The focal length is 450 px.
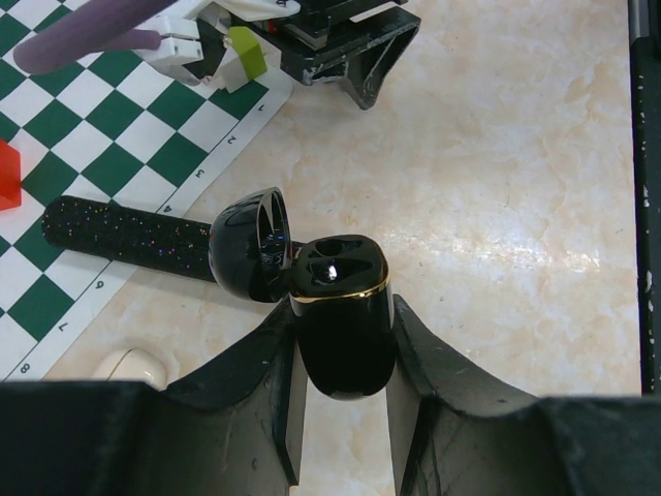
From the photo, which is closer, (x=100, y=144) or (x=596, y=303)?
(x=596, y=303)

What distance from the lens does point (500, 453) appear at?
0.136 ft

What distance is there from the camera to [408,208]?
0.333 metres

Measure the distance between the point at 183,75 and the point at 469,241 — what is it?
21.6cm

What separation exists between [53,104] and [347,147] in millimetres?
257

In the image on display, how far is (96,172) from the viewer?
362mm

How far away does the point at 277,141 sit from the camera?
14.16 inches

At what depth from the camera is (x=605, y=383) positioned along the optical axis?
0.285m

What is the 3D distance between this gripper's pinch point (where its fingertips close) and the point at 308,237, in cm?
18.7

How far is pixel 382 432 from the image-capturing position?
0.944 feet

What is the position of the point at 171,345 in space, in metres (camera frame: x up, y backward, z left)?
(-0.069, -0.317, 0.111)

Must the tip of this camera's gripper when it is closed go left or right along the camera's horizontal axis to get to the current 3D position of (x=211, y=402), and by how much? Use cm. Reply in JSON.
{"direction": "left", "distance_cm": 2.3}

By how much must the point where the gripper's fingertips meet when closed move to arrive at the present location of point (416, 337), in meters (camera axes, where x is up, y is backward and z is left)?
(-0.001, 0.046, -0.015)

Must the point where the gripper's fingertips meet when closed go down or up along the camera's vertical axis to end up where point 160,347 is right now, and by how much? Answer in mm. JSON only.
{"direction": "down", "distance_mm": 51}

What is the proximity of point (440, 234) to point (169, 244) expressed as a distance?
19.0 centimetres

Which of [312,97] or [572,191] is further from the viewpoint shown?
[312,97]

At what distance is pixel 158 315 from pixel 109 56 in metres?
0.241

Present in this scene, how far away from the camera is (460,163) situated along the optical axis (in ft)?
1.118

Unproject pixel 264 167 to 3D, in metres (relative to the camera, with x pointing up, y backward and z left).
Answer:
(0.063, -0.353, 0.051)

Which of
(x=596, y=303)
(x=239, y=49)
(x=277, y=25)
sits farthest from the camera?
(x=239, y=49)

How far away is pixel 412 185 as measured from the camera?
0.338 metres

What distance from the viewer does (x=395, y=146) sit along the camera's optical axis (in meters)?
0.350

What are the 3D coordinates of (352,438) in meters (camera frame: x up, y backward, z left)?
(-0.124, -0.289, -0.015)

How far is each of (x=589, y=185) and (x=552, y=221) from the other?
1.68 inches

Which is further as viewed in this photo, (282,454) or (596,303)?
(596,303)

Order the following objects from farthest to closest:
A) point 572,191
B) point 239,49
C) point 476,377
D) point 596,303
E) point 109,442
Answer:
point 239,49, point 572,191, point 596,303, point 476,377, point 109,442

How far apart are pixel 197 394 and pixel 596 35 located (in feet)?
1.424
